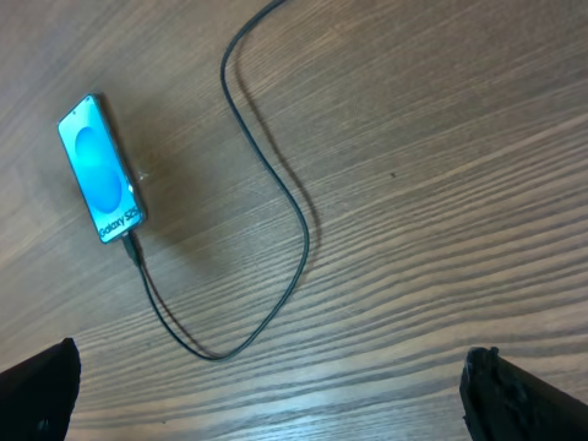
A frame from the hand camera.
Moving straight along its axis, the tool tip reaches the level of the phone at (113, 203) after 302 millimetres.
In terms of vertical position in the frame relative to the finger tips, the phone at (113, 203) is further up.
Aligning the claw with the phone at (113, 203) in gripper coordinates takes 164 millimetres to the left and 83 millimetres down.
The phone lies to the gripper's left.
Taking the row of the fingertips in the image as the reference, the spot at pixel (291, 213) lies above it.
